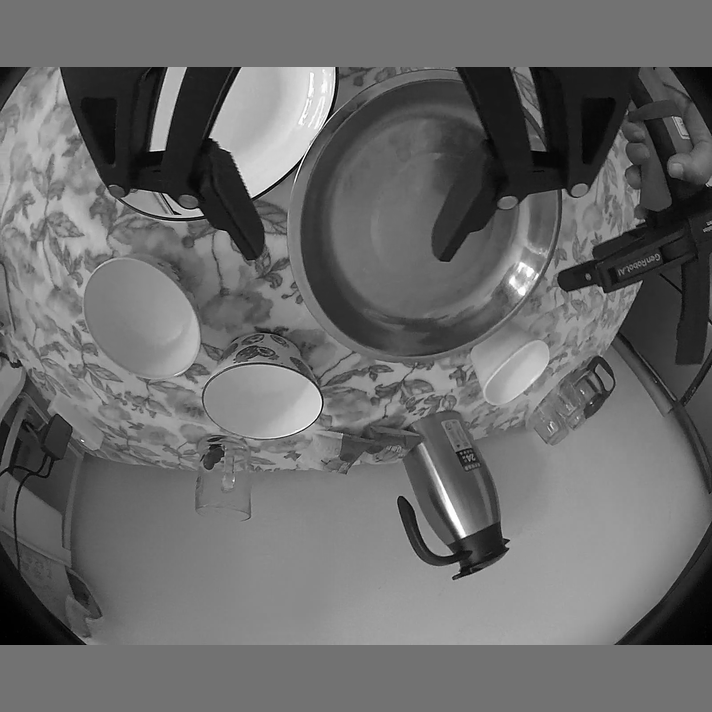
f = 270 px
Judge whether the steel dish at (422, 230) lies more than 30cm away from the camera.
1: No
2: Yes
1
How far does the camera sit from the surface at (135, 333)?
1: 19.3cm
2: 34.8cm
1
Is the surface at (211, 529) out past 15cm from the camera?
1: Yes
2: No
1
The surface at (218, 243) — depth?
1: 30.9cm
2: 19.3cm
2
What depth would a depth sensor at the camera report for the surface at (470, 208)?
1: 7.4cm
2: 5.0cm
1
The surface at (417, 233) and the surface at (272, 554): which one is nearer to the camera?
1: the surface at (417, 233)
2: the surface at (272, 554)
1
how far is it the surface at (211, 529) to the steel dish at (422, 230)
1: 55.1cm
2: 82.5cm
1
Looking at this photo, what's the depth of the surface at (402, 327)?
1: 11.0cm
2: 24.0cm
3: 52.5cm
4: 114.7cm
2
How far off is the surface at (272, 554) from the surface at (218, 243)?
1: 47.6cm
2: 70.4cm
1
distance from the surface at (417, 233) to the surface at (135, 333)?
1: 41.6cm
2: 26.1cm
2
